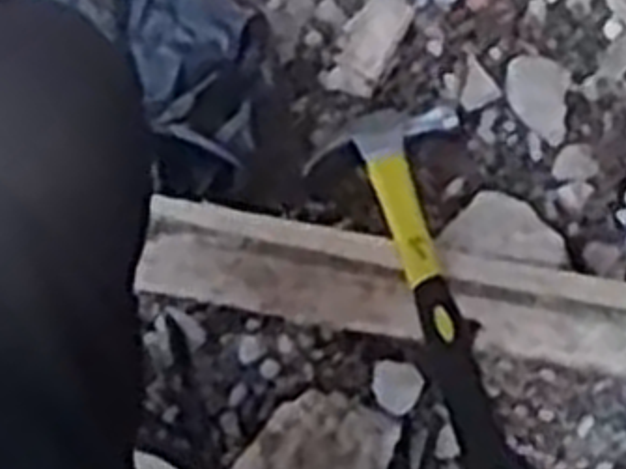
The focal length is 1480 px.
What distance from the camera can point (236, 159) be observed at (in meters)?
0.842

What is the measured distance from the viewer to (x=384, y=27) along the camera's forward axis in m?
0.877

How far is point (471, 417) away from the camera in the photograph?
74.8cm

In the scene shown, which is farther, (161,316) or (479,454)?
(161,316)

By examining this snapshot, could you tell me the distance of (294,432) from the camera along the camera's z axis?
0.834m

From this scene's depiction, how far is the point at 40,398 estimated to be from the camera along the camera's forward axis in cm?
65.3

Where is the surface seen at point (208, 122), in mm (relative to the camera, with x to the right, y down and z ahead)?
(-59, -64, 847)

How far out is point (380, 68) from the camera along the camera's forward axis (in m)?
0.873

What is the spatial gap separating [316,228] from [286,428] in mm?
111

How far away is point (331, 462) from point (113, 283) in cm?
19.9

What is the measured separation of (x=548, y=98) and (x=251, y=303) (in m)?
0.216

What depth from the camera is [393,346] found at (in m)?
0.851

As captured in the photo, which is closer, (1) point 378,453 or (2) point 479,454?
(2) point 479,454

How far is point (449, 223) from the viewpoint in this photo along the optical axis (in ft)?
2.846

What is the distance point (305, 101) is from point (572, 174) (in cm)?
16.4

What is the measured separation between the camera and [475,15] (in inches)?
34.97

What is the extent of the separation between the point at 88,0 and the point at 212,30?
0.074m

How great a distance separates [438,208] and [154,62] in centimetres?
18.5

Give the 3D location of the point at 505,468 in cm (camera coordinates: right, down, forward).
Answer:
(9.2, 11.1, 71.5)

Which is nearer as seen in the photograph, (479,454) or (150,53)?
(479,454)

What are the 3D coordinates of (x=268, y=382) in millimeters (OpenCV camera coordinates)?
(-25, 84, 865)
